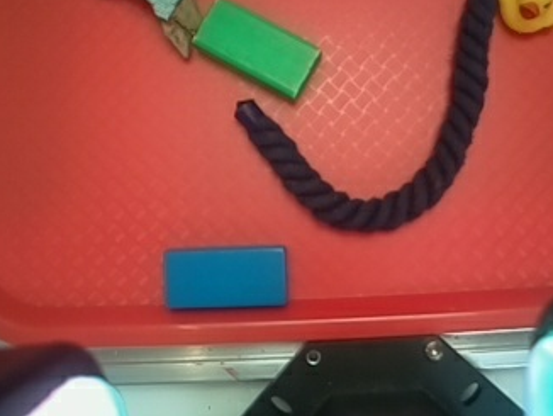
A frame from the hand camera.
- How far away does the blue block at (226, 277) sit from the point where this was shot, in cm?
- It's 27.9 centimetres away.
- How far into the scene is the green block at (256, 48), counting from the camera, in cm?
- About 28.4 centimetres.
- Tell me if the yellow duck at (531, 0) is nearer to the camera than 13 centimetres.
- no
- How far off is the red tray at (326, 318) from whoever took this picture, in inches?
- The depth is 10.6 inches.
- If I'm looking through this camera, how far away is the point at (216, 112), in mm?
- Estimated at 294 millimetres.
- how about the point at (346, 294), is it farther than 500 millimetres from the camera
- no
